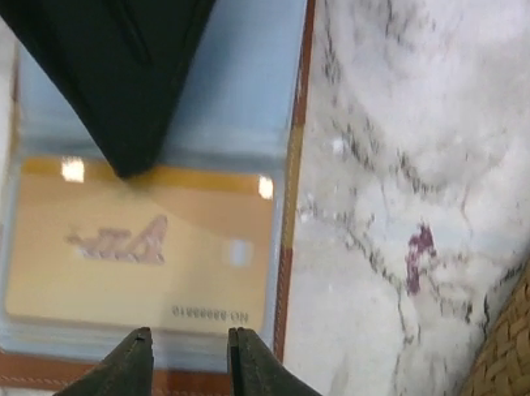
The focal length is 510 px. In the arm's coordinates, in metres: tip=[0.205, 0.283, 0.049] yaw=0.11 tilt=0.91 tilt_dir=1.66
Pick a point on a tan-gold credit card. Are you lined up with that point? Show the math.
Tan-gold credit card: pixel (163, 250)
Going straight down, the gripper lands at: (194, 335)
Offset right in the image: about -0.010 m
Offset up in the image: about 0.029 m
Image right, in the arm's axes = (cos(yaw), sin(yaw)) = (cos(0.11), sin(0.11)) = (0.994, 0.110)
Image up, in the arm's axes = (-sin(yaw), cos(yaw)) = (-0.110, 0.994)
Move = offset right * image right + offset up * image up = -0.010 * (0.994, 0.110) + 0.029 * (-0.110, 0.994) = (-0.013, 0.028) m
Target = tip + move = (0.205, 0.283) + (-0.013, 0.028) = (0.192, 0.311) m
Length of the move = sqrt((-0.013)^2 + 0.028^2) = 0.031 m
Lined up (within 0.02 m)? 0.031 >= 0.02, so no
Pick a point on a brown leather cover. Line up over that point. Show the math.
Brown leather cover: pixel (4, 369)
Going straight down, the gripper lands at: (194, 335)
Offset right in the image: about -0.069 m
Offset up in the image: about -0.012 m
Image right, in the arm's axes = (cos(yaw), sin(yaw)) = (cos(0.11), sin(0.11)) = (0.994, 0.110)
Image up, in the arm's axes = (-sin(yaw), cos(yaw)) = (-0.110, 0.994)
Move = offset right * image right + offset up * image up = -0.069 * (0.994, 0.110) + (-0.012) * (-0.110, 0.994) = (-0.067, -0.020) m
Target = tip + move = (0.205, 0.283) + (-0.067, -0.020) = (0.138, 0.263) m
Length of the move = sqrt((-0.067)^2 + (-0.020)^2) = 0.070 m
Lined up to begin with (within 0.02 m)? 0.070 >= 0.02, so no
